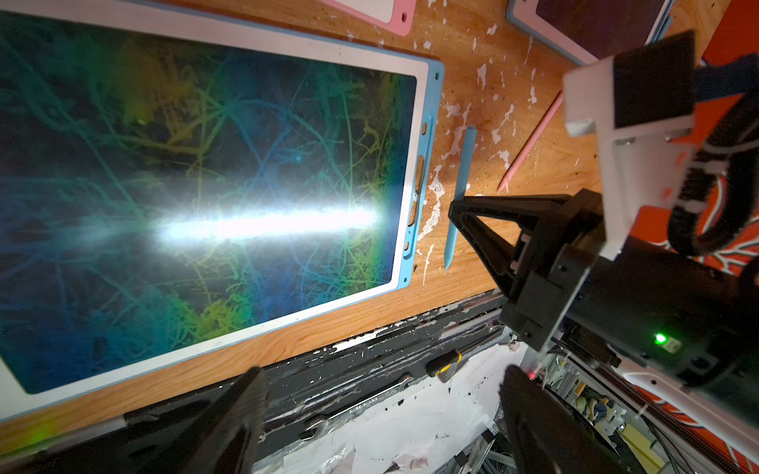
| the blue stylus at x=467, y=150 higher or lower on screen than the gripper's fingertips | Higher. |
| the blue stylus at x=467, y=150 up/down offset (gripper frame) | 0.041 m up. |
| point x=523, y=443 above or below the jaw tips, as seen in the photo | Below. |
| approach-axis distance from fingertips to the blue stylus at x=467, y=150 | 0.177 m. |
